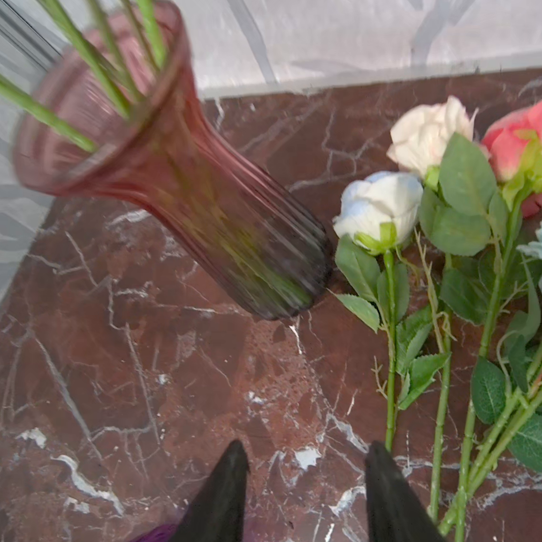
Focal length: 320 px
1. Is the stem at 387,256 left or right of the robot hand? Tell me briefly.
Right, I think.
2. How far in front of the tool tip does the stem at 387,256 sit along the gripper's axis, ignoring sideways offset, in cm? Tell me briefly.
Something like 18.8 centimetres.
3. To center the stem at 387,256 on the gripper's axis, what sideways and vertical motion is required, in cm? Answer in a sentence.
The gripper should go 7.7 centimetres to the right and 2.5 centimetres down.
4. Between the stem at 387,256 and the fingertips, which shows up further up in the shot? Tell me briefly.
The stem at 387,256 is further up in the shot.
